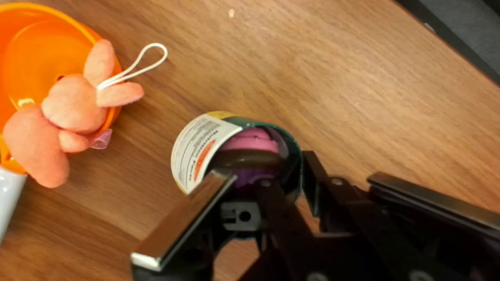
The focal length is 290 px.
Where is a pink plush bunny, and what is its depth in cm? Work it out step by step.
Position in the image: (49, 130)
Edge pixels: (20, 164), (112, 85)
Apparent span = √((112 − 20)² + (164 − 85)²) = 121 px
Real span ≈ 6.6 cm
Depth = focal length × real span ÷ apparent span = 290 × 6.6 ÷ 121 = 15.8 cm
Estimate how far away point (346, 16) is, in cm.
20.9
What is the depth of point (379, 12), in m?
0.209
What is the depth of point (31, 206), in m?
0.214
